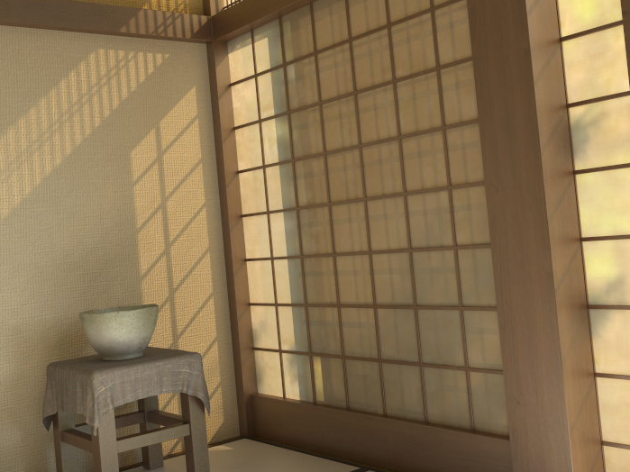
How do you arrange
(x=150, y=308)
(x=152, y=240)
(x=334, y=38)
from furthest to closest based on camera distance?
1. (x=152, y=240)
2. (x=334, y=38)
3. (x=150, y=308)

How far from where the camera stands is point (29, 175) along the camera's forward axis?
150 inches

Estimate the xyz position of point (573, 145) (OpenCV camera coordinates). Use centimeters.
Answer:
(96, -34, 301)

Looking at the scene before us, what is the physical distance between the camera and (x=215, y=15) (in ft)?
14.5

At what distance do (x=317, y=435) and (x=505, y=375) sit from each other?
50.8 inches

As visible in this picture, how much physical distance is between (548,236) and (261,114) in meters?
1.92

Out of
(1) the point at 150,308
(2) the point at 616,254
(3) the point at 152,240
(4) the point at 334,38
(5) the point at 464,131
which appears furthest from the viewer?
(3) the point at 152,240

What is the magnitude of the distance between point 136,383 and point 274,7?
1970 millimetres

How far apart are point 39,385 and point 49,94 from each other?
1.43 m

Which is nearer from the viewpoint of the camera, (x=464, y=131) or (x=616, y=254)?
(x=616, y=254)

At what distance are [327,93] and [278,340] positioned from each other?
4.45 feet

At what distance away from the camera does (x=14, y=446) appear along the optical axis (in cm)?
371

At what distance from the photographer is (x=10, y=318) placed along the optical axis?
3.73 metres

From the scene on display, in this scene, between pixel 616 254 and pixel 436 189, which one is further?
pixel 436 189

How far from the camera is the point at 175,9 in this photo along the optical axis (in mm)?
4396

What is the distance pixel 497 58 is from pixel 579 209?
0.64m

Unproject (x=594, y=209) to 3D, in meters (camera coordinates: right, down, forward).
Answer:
(1.02, -0.10, 2.97)

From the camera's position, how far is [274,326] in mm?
4350

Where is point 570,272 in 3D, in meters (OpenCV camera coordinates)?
(0.92, 0.13, 2.95)

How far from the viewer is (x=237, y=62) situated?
4.45 m

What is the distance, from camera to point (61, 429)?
12.0 ft

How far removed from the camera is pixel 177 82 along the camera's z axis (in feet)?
14.4

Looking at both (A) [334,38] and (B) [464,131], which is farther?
(A) [334,38]
